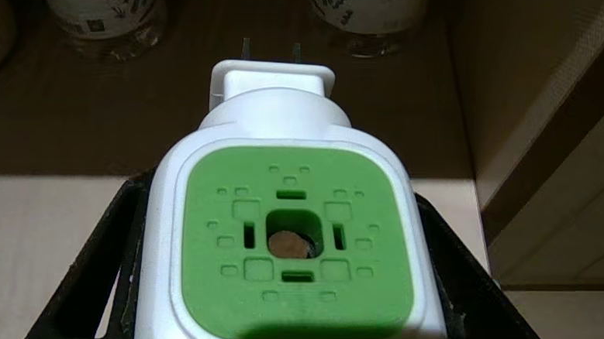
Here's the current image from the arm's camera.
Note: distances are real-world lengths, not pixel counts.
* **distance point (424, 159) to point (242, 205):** 8 inches.
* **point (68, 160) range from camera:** 11 inches.
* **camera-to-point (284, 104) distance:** 4 inches.
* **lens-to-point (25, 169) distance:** 10 inches.
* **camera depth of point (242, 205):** 3 inches.
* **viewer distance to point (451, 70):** 12 inches.
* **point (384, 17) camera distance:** 11 inches.
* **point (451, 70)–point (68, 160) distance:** 9 inches.
